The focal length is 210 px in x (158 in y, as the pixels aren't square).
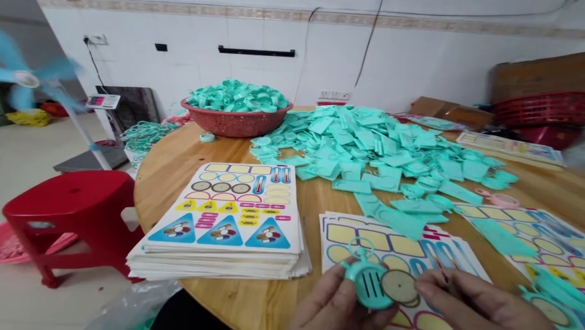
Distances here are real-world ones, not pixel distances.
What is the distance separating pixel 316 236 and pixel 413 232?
164mm

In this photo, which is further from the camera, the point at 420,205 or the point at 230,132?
the point at 230,132

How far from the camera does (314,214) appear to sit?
402 millimetres

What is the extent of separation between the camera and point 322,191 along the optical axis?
469 millimetres

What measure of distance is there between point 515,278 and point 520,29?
2.099 metres

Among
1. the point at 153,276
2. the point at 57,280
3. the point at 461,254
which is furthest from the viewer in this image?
the point at 57,280

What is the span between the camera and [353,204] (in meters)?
0.441

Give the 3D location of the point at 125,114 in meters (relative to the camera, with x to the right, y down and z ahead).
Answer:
(-1.408, -0.563, 1.620)

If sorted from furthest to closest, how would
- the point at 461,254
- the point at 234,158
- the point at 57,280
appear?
the point at 57,280
the point at 234,158
the point at 461,254

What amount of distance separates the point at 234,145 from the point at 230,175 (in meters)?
0.238

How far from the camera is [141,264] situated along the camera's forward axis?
0.894 ft

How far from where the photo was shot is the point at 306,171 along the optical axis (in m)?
0.520

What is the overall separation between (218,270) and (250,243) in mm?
55

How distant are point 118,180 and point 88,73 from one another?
141.5cm

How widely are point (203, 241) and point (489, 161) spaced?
2.796ft

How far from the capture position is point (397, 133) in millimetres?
673

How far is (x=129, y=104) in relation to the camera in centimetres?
156.1

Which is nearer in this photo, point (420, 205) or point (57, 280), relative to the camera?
point (420, 205)

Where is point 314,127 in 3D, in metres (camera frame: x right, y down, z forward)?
(0.071, -0.160, 0.649)

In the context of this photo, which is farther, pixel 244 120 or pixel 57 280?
pixel 57 280

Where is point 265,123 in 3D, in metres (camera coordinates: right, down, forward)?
(-0.090, -0.183, 0.652)

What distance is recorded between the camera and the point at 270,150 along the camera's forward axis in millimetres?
604

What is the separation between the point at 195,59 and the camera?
4.633ft
